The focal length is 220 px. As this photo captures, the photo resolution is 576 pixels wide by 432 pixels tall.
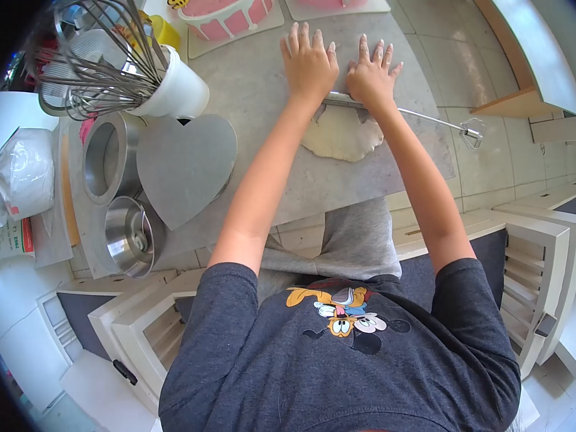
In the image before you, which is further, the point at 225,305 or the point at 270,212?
the point at 270,212

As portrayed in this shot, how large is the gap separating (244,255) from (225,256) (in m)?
0.021

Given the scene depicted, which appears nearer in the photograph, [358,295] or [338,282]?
[358,295]

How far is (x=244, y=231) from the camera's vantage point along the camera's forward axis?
251 mm

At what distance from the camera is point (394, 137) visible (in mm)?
260

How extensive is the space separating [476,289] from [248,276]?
0.827ft

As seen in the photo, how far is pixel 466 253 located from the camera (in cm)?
19.3

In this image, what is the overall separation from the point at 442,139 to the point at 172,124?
45.4 cm

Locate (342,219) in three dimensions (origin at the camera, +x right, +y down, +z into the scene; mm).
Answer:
(102, 6, 409)

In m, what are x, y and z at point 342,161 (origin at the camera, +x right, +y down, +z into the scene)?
(0.086, -0.089, 0.343)

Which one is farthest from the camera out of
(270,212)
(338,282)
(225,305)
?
(338,282)

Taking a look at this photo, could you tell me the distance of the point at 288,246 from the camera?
33.91 inches

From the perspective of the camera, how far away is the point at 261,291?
0.465 m

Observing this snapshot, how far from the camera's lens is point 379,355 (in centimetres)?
16.9

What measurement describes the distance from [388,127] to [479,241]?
52.7 centimetres

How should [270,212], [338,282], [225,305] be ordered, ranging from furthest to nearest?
1. [338,282]
2. [270,212]
3. [225,305]

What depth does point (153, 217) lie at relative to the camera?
13.13 inches

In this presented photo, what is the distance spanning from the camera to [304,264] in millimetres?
441

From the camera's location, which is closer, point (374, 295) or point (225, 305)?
point (225, 305)

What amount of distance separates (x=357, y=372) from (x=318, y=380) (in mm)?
34

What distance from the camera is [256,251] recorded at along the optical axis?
254 millimetres

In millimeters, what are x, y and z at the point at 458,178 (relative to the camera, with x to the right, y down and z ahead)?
(715, -168, 724)

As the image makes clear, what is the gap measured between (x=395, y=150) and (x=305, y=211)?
0.570 feet
